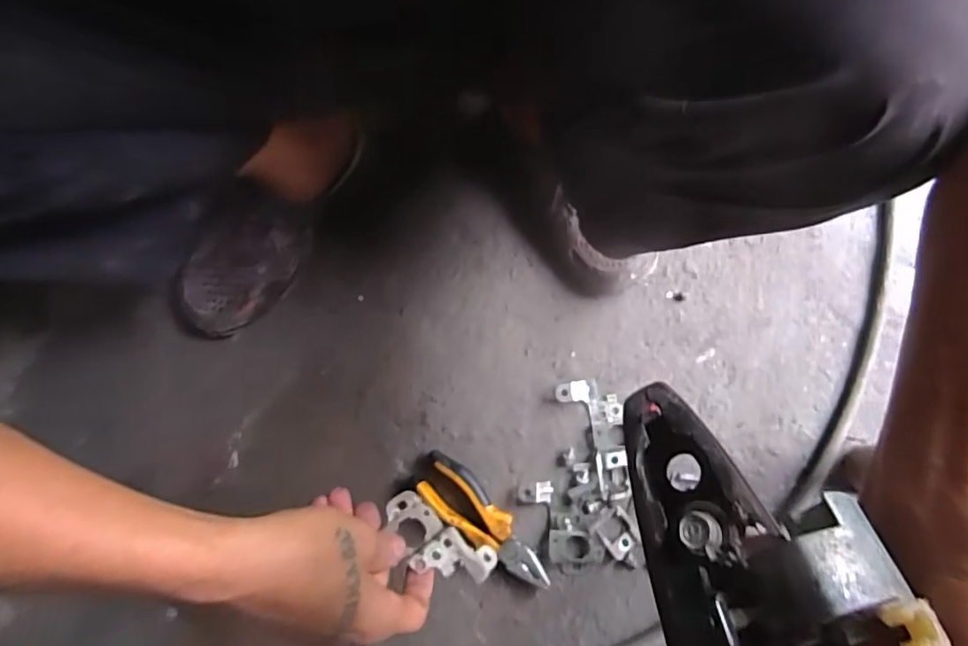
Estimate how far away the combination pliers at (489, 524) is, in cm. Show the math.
Opposite edges: (420, 459), (547, 589)
True size parallel to the image plane ~ 17.5 cm
Size in pixels = sqrt((547 - 420)**2 + (589 - 459)**2) = 182 px
Focal length ~ 550 px
Distance = focal length * true size / size in pixels = 550 * 17.5 / 182 = 52.9 cm
